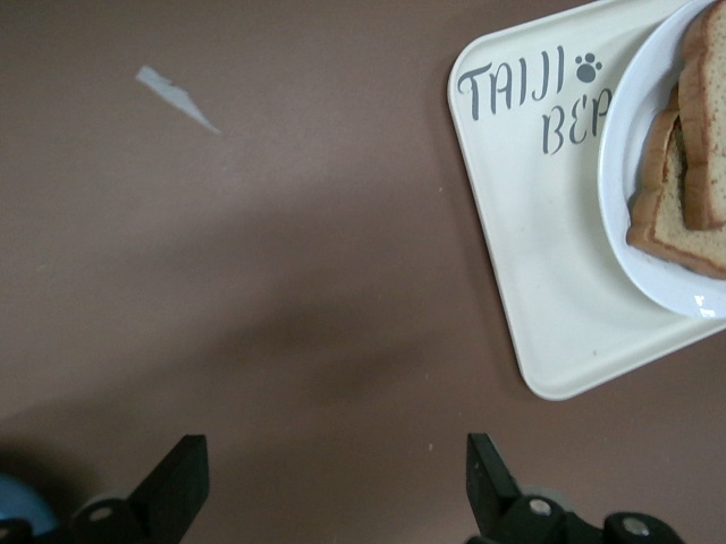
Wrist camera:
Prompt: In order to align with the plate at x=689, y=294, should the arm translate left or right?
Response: Right.

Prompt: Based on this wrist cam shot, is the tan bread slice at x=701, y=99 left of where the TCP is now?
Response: No.

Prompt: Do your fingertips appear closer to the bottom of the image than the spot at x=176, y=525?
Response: No.

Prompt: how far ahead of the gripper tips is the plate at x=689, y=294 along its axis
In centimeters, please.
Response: 17 cm.

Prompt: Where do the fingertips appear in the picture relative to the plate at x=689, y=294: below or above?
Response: Below.

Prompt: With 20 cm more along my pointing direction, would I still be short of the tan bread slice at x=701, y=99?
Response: No.

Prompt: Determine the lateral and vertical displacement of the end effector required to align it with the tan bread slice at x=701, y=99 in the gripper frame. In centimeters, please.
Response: 22 cm to the right, 16 cm up.

